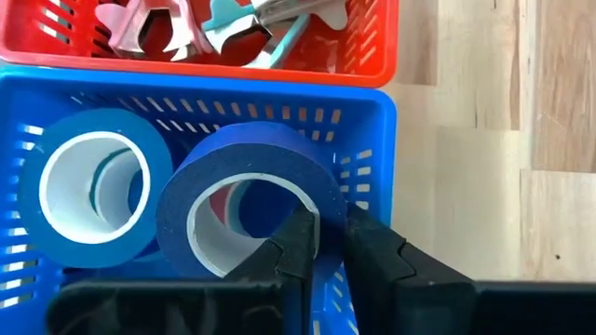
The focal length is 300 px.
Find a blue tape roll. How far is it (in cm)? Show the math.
Position in the image: (88, 240)
Opposite edges: (72, 266), (112, 109)
Apparent size = √((112 - 72)² + (266 - 109)²) = 162 px
Physical size ≈ 6.1 cm
Depth = focal length · physical size / apparent size = 300 · 6.1 / 162 = 11.3 cm
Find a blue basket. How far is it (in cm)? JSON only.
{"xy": [342, 116], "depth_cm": 12.4}
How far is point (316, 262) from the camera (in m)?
0.100
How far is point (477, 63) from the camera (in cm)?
17.0
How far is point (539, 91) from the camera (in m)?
0.168
